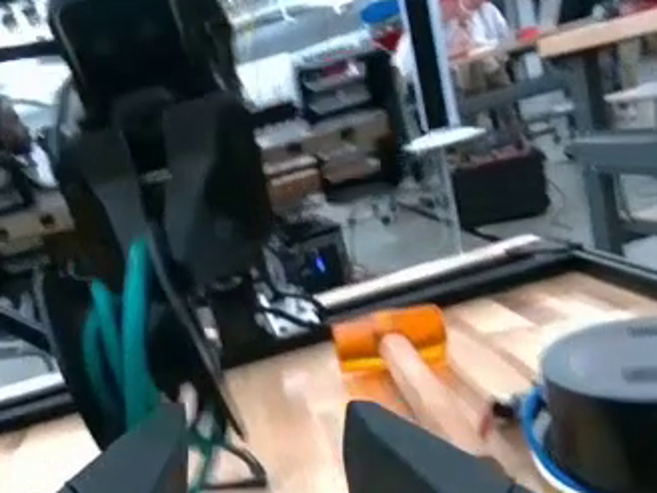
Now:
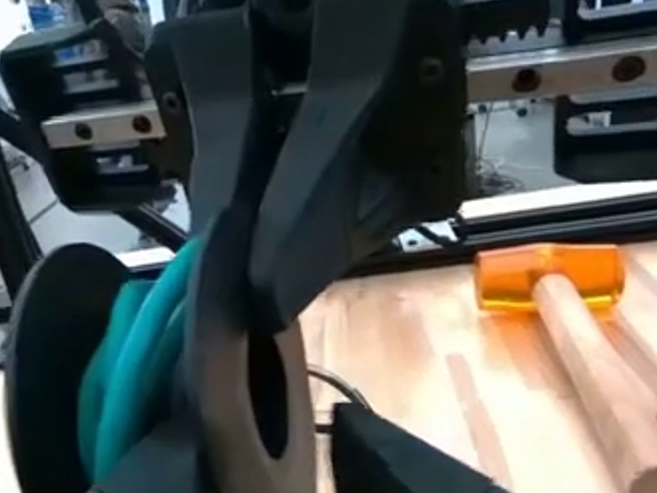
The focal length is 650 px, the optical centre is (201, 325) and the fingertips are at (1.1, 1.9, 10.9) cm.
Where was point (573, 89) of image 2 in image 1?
[320, 149]
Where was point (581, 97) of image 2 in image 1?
[325, 154]
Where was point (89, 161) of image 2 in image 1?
[0, 265]
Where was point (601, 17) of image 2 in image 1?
[326, 110]
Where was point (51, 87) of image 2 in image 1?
out of view
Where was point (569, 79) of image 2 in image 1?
[317, 144]
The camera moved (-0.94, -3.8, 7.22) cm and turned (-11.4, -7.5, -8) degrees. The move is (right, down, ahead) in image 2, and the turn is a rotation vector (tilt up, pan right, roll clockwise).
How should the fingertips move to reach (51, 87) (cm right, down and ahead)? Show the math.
In image 1: out of view, so can't triangulate
Depth by eye ≈ 20.0 cm
Right of the camera = (x − centre x) × depth / focal length = (51 − 201) × 20.0 / 650 = -4.6 cm
Down from the camera = (y − centre y) × depth / focal length = (87 − 325) × 20.0 / 650 = -7.3 cm
Offset = (right, down, depth) − fingertips = (-4.6, -7.3, 20.0) − (1.1, 1.9, 10.9) = (-5.7, -9.2, 9.1) cm
Between the fingers? no
